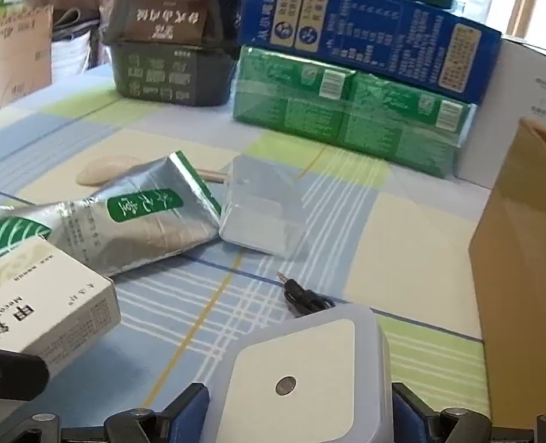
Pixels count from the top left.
Question: How far is it from the white square night light at (298, 397) over to the point at (172, 26)? Measure in cm. Leave out the unit.
Answer: 47.8

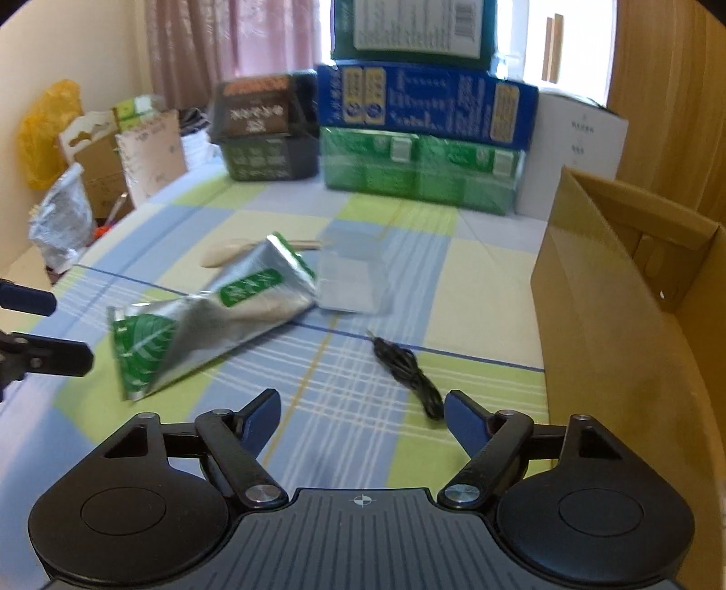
Question: How far is it from the point at (602, 69) over to the cardboard box at (626, 290)? Measure in cm. Leave out the unit.
Answer: 57.5

